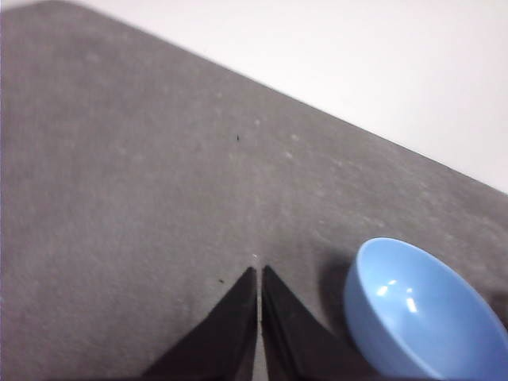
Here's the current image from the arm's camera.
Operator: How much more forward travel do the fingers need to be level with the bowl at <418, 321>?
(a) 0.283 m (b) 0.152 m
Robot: b
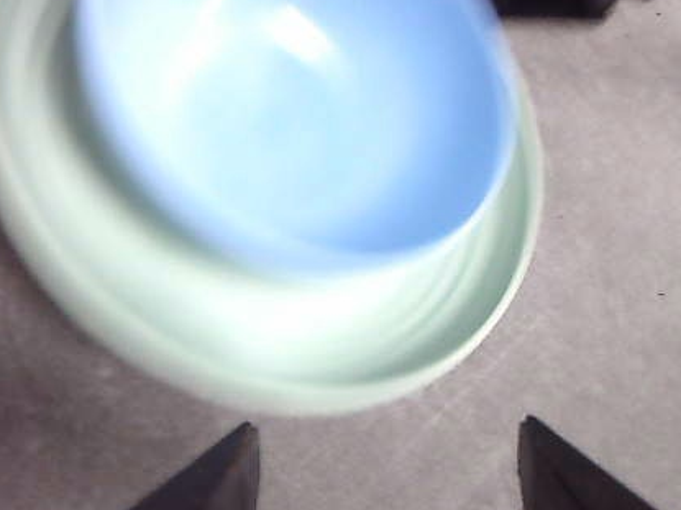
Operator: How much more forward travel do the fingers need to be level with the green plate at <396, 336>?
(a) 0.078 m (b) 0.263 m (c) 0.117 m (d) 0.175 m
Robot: d
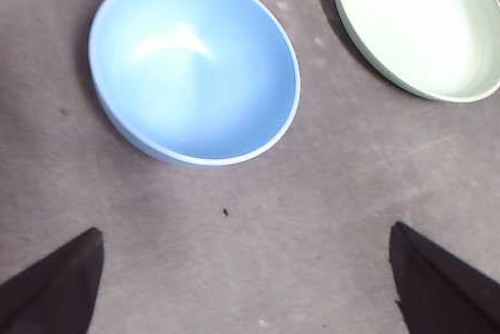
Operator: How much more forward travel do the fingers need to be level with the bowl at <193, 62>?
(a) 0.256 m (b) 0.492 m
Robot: a
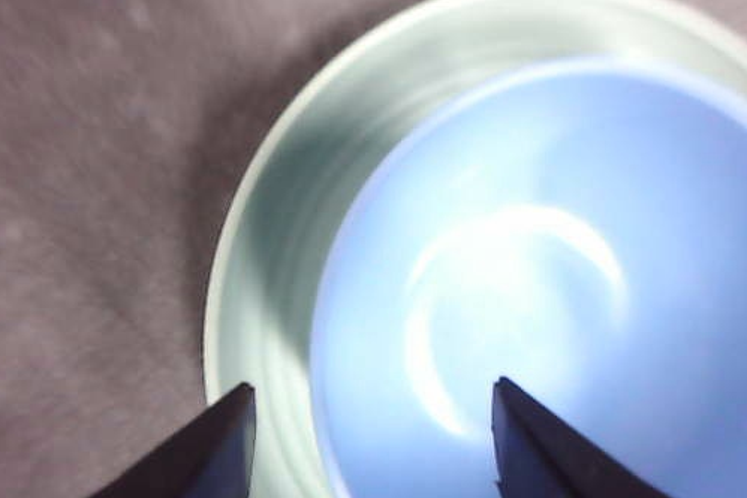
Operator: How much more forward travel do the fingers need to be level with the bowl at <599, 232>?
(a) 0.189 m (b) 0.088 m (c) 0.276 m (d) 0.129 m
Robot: b
